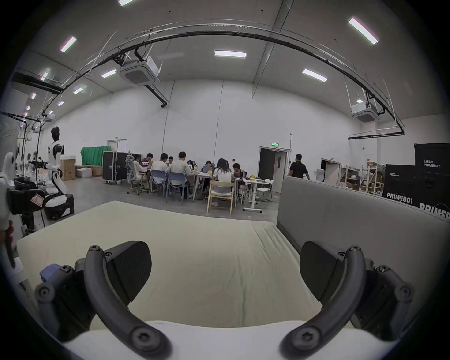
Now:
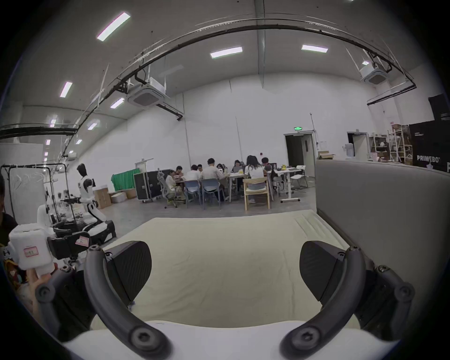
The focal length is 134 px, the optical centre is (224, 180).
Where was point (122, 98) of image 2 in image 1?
[115, 69]
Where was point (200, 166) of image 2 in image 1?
[170, 158]
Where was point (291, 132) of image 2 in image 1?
[267, 146]
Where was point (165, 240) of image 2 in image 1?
[121, 226]
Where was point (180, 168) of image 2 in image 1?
[150, 155]
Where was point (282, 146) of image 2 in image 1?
[256, 157]
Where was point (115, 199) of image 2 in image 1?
[80, 173]
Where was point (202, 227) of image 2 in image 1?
[159, 220]
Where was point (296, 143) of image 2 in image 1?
[270, 158]
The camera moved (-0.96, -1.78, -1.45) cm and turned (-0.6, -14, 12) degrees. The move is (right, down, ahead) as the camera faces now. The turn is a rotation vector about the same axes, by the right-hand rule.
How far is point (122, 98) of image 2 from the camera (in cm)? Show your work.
In image 1: (115, 69)
Lens distortion: too large to triangulate
Depth by eye ≈ 470.4 cm
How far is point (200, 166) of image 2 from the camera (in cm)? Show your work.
In image 1: (170, 158)
Lens distortion: small
Without the rotation = (170, 158) rotated by (0.6, 14, -12) degrees = (202, 166)
Shift in x = 202 − 200 = 2 px, too small to triangulate
Depth by eye ≈ 553.0 cm
